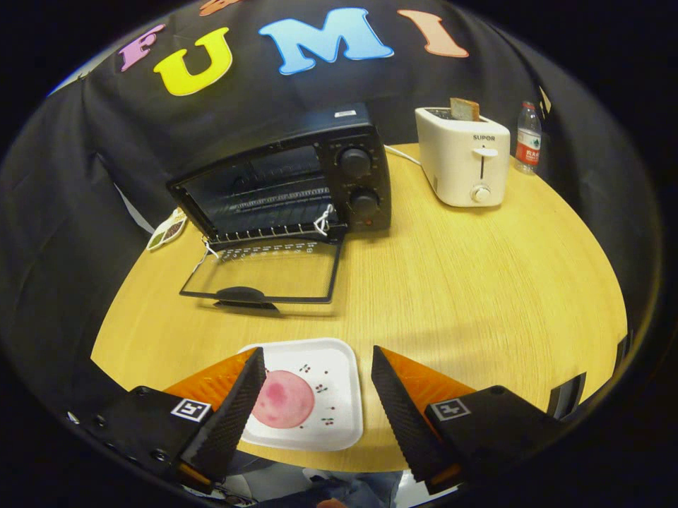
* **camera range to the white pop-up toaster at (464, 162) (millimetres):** 279
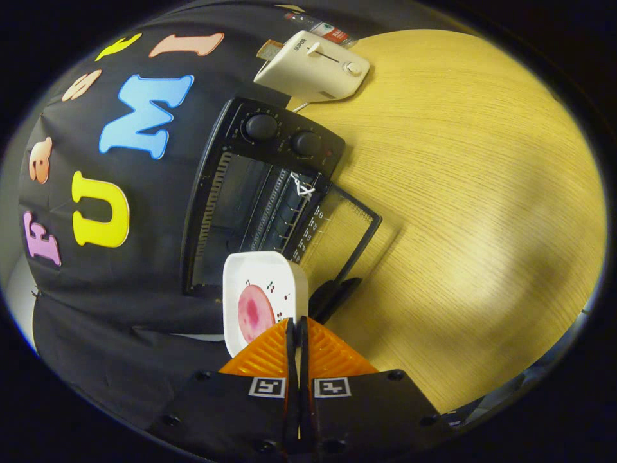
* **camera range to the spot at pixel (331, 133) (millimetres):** 254
